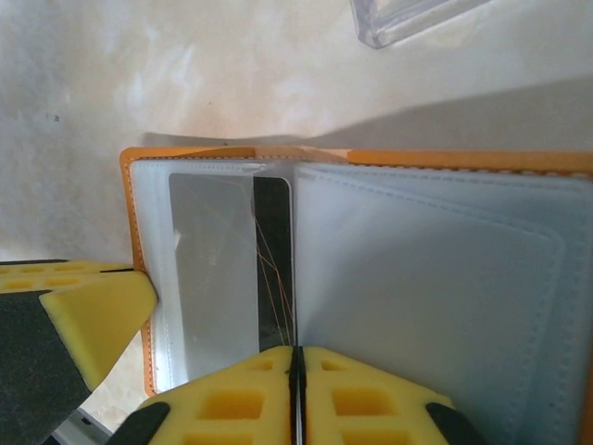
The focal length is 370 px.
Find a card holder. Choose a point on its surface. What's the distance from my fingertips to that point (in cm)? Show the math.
Where the fingertips would meet: pixel (299, 364), depth ≈ 9.3 cm
Card holder: pixel (431, 289), depth ≈ 7.2 cm
Forward = object depth - fingertip depth = 7.2 - 9.3 = -2.1 cm
Right of the fingertips ≈ 2.6 cm
Down from the fingertips ≈ -2.3 cm
Distance = √(forward² + right² + down²) = √((-2.1)² + 2.6² + (-2.3)²) = 4.1 cm
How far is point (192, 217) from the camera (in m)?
0.118
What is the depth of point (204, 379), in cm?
7.3
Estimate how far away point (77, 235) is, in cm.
19.0
